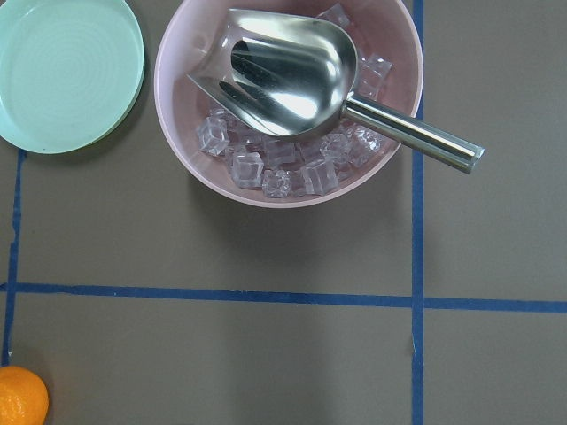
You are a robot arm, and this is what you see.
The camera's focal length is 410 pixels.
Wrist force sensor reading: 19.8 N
Input: What's the distance to the pink bowl at pixel 163,88 from the camera position? (Unit: mm) Tell me briefly.
Output: 324 mm or so.
Input: farther from camera: the spot at 252,122 or the spot at 29,272? Tell me briefly.
Output: The spot at 29,272, I'd say.
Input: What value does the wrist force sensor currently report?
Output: The wrist force sensor reports 19.8 N.
Input: So how far is the pink bowl at pixel 163,88 from the spot at 442,44? (Unit: mm) Tell me briefly.
Output: It comes to 260 mm.
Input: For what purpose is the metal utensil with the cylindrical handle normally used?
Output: Scooping ice or dry goods
Input: Identify the one closer to the camera: the pale green plate at pixel 63,71 or the metal scoop at pixel 293,74. Tell me briefly.
Output: The metal scoop is in front.
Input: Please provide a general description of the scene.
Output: A pink bowl holding clear, ice-like cubes and a shiny metal scoop rests on a greyish-brown surface marked with blue lines. A pale green plate is partly visible at the upper left, and a round orange object is partly visible at the lower left.
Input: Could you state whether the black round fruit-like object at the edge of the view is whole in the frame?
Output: The round object is orange rather than black, and it is only partly visible in the frame.
